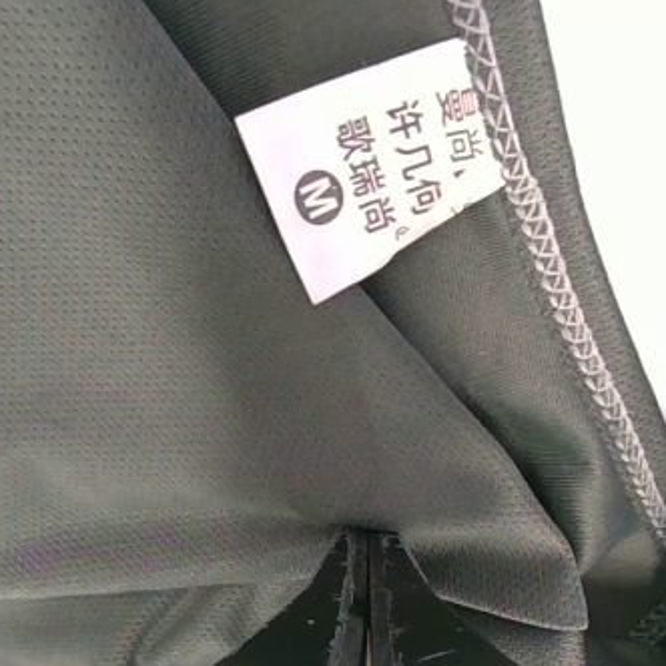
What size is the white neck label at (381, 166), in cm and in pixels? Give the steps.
Actual size ≈ 3.0 cm
Edge pixels: (270, 212), (484, 125)
Apparent size = √((484 − 270)² + (212 − 125)²) = 231 px
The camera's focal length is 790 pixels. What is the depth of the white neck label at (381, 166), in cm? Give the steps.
Distance = focal length × actual size / apparent size = 790 × 3.0 / 231 = 10.3 cm
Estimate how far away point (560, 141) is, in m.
0.102
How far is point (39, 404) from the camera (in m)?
0.129
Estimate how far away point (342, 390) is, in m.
0.126
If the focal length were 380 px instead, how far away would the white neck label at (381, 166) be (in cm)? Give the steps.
Distance = focal length × actual size / apparent size = 380 × 3.0 / 231 = 4.9 cm
